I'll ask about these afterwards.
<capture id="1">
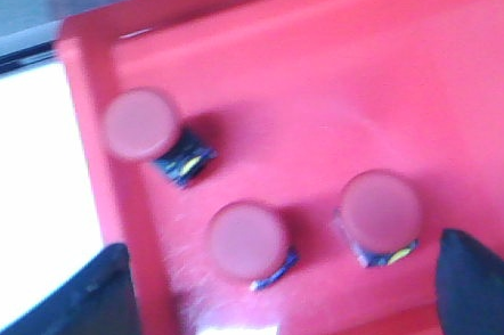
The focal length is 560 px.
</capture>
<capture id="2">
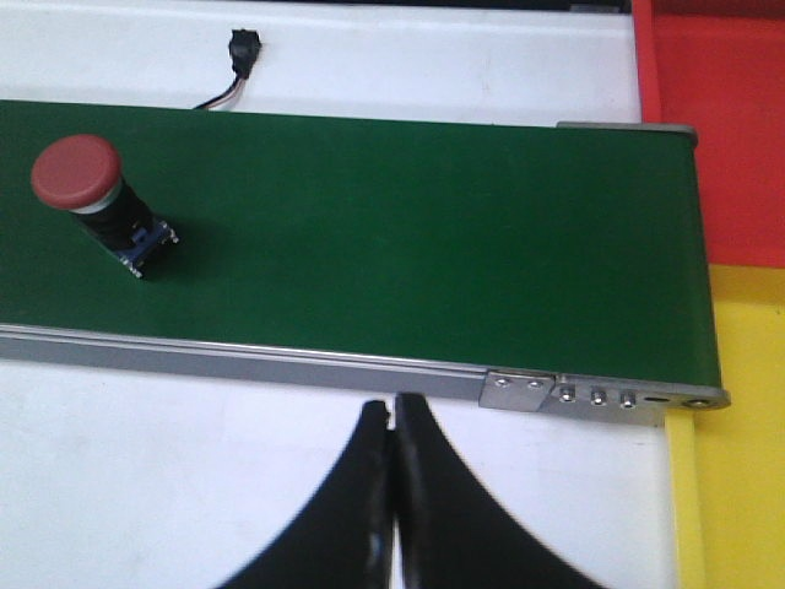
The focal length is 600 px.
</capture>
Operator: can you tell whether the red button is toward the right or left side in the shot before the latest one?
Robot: right
